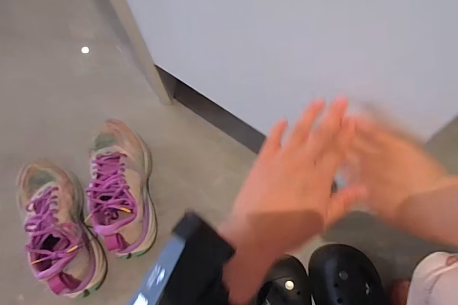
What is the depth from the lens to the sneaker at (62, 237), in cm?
57.6
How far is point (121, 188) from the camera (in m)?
0.549
